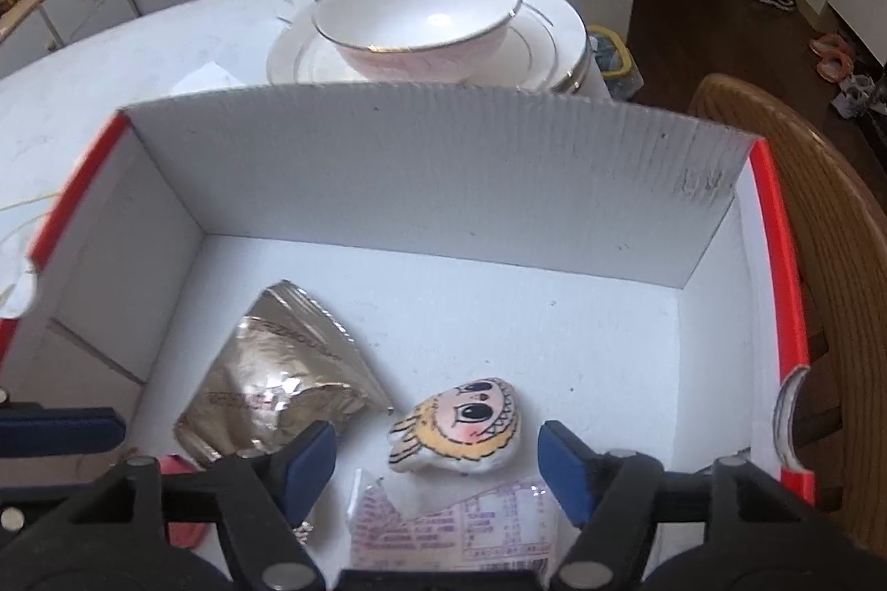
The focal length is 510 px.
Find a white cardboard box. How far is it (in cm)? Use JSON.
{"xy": [598, 256], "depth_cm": 23.0}
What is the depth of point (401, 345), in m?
0.240
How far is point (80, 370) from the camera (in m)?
0.192
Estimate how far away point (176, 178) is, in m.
0.236
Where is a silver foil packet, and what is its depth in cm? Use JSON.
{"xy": [290, 369], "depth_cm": 19.6}
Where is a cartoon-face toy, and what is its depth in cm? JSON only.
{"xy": [463, 430], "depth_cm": 17.9}
